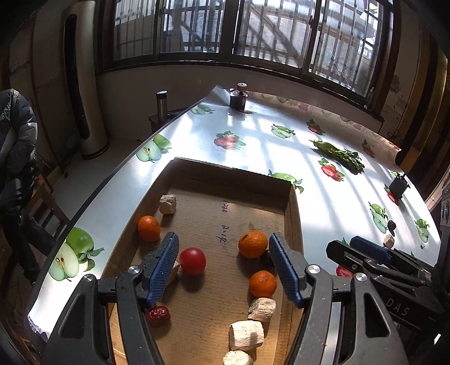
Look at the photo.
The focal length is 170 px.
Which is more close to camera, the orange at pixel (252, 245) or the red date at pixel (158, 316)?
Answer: The red date
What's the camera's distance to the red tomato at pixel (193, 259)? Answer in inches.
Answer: Around 6.7 in
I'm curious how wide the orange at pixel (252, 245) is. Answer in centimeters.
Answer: Around 3.6 cm
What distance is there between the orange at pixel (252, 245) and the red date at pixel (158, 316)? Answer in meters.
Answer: Around 0.130 m
